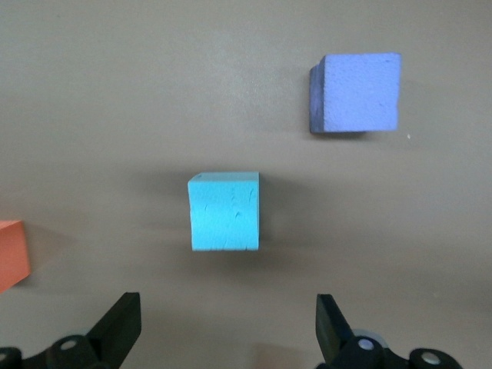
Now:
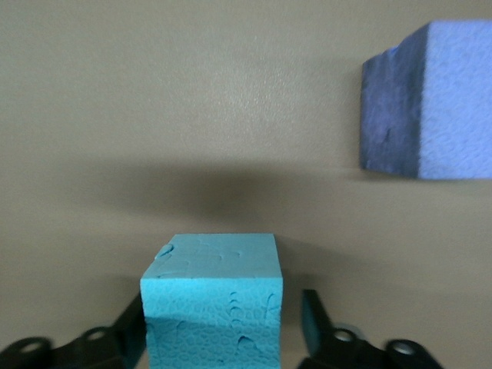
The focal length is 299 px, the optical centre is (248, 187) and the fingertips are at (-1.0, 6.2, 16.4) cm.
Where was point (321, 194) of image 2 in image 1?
[287, 148]
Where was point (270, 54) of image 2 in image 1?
[255, 65]
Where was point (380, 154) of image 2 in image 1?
[315, 122]
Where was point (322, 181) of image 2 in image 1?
[287, 140]
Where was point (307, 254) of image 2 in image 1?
[279, 184]
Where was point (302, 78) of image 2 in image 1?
[274, 79]
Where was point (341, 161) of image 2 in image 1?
[298, 128]
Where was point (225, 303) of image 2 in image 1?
[229, 195]
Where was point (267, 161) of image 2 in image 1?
[254, 129]
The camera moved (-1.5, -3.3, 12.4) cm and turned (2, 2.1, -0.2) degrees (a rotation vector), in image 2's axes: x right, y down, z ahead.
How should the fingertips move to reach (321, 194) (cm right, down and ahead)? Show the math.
Match in image 1: (287, 148)
Lens distortion: small
With the camera's turn undone = (287, 148) rotated by (-2, -2.1, 0.2) degrees = (276, 159)
Disparity in x = 276 - 321 = -45 px
Pixels from centre = 276 - 248 = 28 px
Depth = (focal length * move right - pixels from centre * move ahead) / disparity = (299 * (-1.5) - 28 * 12.4) / (-45) = (-448.5 - 347.2) / (-45) = -795.7 / (-45) = 17.7 cm
Right of the camera = (x - centre x) * depth / focal length = (321 - 248) * 17.7 / 299 = 4.3 cm
Down from the camera = (y - centre y) * depth / focal length = (194 - 187) * 17.7 / 299 = 0.4 cm
From the fingertips = (right, down, depth) - fingertips = (4.3, 0.4, 17.7) - (-1.0, 6.2, 16.4) = (5.3, -5.8, 1.3) cm
Would the fingertips close on that exact spot? no
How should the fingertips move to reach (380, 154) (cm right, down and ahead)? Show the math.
Match in image 1: (315, 122)
Lens distortion: small
With the camera's turn undone = (315, 122) rotated by (-2, -2.1, 0.2) degrees = (303, 134)
Disparity in x = 303 - 380 = -77 px
Pixels from centre = 303 - 248 = 55 px
Depth = (focal length * move right - pixels from centre * move ahead) / disparity = (299 * (-1.5) - 55 * 12.4) / (-77) = (-448.5 - 682) / (-77) = -1130.5 / (-77) = 14.7 cm
Right of the camera = (x - centre x) * depth / focal length = (380 - 248) * 14.7 / 299 = 6.5 cm
Down from the camera = (y - centre y) * depth / focal length = (154 - 187) * 14.7 / 299 = -1.6 cm
From the fingertips = (right, down, depth) - fingertips = (6.5, -1.6, 14.7) - (-1.0, 6.2, 16.4) = (7.5, -7.8, -1.7) cm
Would the fingertips close on that exact spot? no
